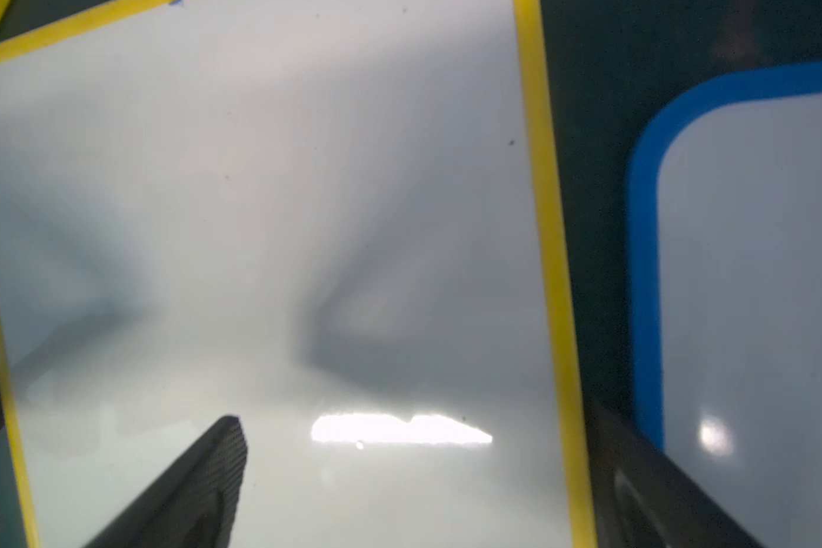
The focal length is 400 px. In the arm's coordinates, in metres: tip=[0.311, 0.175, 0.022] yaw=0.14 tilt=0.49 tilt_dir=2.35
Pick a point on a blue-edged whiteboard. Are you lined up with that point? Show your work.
Blue-edged whiteboard: at (800, 173)
Where the gripper would land: (425, 407)
Offset right in the picture ≈ 0.080 m
Offset up in the picture ≈ 0.060 m
Picture right, in the arm's axes = (cos(yaw), sin(yaw)) = (cos(0.14), sin(0.14)) = (0.990, 0.140)
Picture up, in the arm's axes = (-sin(yaw), cos(yaw)) = (-0.140, 0.990)
Move = offset right · picture right + offset up · picture up = 0.080 · (0.990, 0.140) + 0.060 · (-0.140, 0.990) = (0.071, 0.071) m
Target = tip + move = (0.311, 0.175) + (0.071, 0.071) = (0.382, 0.246) m
Length of the move = √(0.071² + 0.071²) = 0.100 m
Lined up (within 0.02 m)? 0.100 ≥ 0.02, so no
